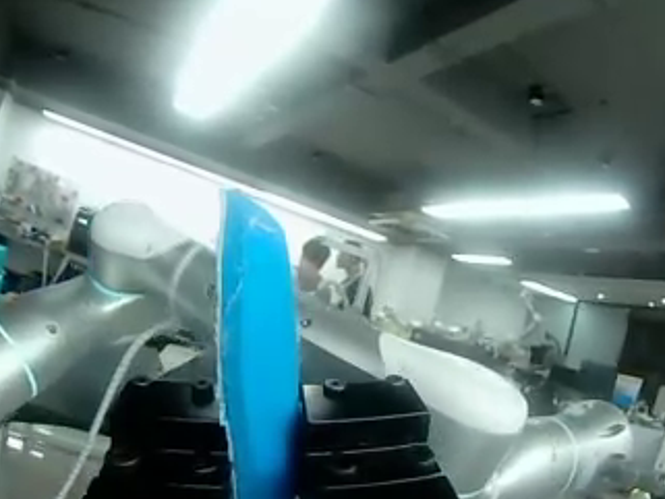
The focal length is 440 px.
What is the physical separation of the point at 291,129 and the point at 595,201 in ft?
9.08

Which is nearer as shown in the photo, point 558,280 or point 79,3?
point 79,3

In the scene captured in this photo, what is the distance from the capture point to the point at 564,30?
2011 mm

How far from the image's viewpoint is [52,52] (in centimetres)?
370.3

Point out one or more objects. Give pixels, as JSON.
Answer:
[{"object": "insole", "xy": [257, 392]}]

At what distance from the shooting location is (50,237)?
448.6 centimetres

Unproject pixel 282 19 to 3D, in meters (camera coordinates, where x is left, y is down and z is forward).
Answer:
(0.206, -1.039, 1.785)

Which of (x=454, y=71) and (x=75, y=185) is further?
(x=75, y=185)

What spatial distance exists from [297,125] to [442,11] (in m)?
2.05

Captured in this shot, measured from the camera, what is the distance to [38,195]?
14.628ft

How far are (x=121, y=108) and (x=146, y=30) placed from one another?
6.170ft

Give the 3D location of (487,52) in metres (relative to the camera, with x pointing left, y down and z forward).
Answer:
(-1.033, -1.199, 2.472)

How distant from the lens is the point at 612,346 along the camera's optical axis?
599.6 cm

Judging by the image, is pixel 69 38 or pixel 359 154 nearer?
pixel 69 38

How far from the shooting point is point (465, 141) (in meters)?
3.66

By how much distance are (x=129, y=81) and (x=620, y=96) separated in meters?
4.55

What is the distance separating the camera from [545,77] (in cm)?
253.0

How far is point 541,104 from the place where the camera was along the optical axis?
2.87 m
